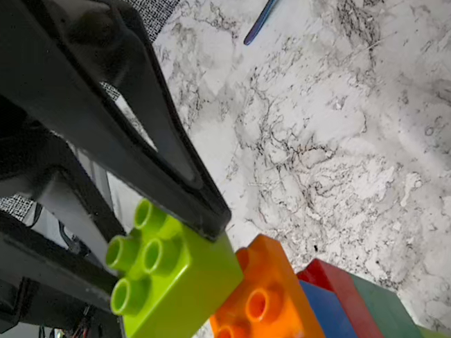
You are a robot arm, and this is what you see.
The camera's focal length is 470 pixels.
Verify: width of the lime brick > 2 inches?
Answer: Nope
